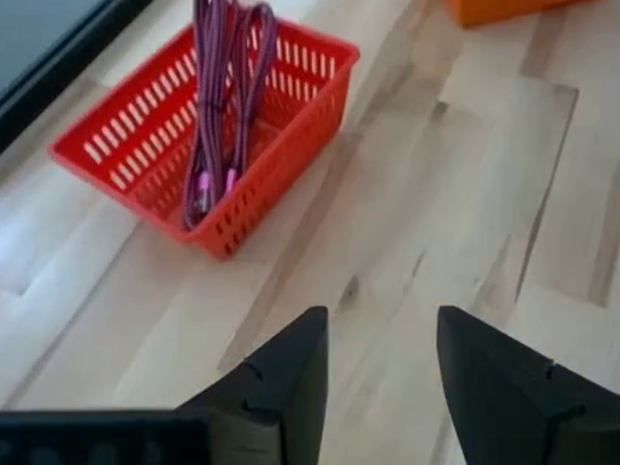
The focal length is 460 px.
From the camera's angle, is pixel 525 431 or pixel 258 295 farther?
pixel 258 295

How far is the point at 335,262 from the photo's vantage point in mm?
264

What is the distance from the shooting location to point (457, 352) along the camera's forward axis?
0.09m

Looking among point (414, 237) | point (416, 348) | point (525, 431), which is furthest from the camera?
point (414, 237)

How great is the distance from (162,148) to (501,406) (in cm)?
28.4

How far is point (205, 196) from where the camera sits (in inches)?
10.13

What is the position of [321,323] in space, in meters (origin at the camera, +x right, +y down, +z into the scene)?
(0.002, 0.019, 0.094)

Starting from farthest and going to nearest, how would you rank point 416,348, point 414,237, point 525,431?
point 414,237 → point 416,348 → point 525,431

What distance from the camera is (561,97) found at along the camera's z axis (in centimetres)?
30.3

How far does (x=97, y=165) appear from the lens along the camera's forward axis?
0.28 m

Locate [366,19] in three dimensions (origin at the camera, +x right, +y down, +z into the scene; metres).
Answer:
(0.046, -0.172, 0.371)

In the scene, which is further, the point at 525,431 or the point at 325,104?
the point at 325,104

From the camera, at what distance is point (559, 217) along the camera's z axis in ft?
0.85

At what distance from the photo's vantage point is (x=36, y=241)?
302mm

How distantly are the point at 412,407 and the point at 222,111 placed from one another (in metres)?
0.20

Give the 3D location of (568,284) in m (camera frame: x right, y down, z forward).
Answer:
(0.139, 0.028, 0.237)

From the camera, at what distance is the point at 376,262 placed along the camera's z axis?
26.0 cm

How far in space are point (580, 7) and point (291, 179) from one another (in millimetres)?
268

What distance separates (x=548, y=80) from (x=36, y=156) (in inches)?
14.46

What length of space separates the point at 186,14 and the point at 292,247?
0.835 feet

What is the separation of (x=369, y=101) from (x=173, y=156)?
140mm

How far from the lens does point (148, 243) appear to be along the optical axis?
0.29 metres

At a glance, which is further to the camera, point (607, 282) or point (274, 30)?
point (274, 30)
